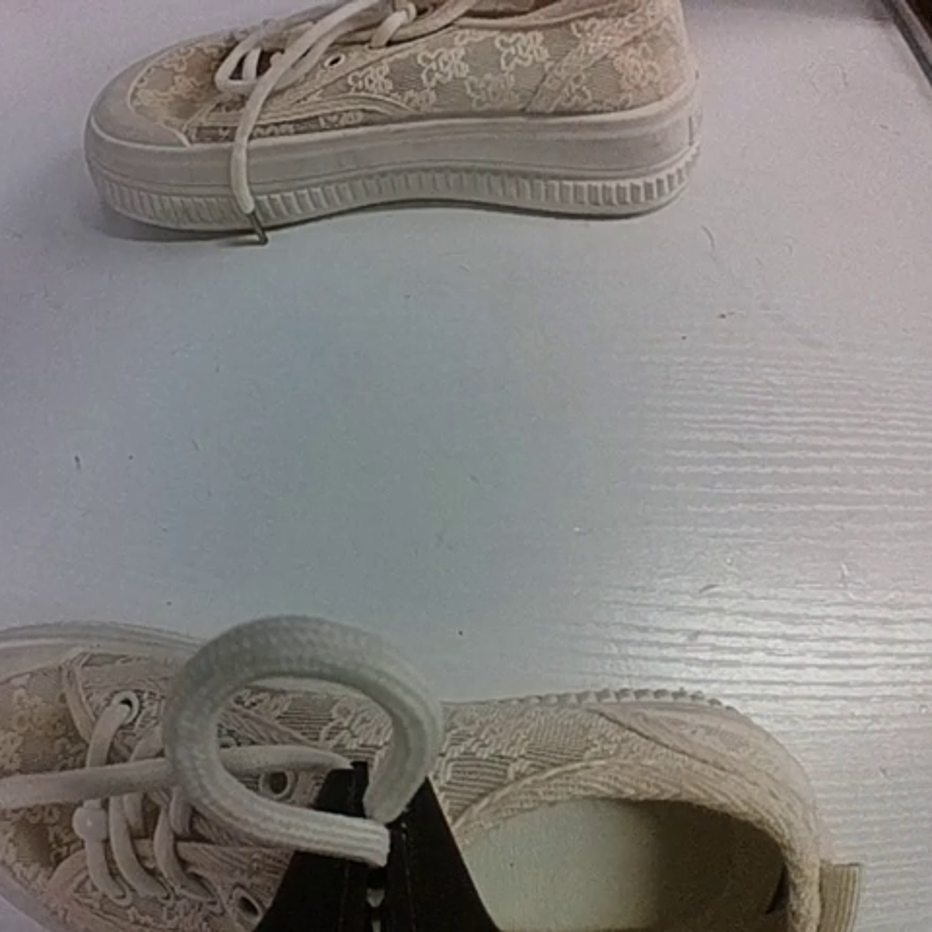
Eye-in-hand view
Point to a shoe, then give the depth in m.
Answer: column 653, row 764, 0.098 m
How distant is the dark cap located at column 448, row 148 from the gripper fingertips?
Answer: not in this picture
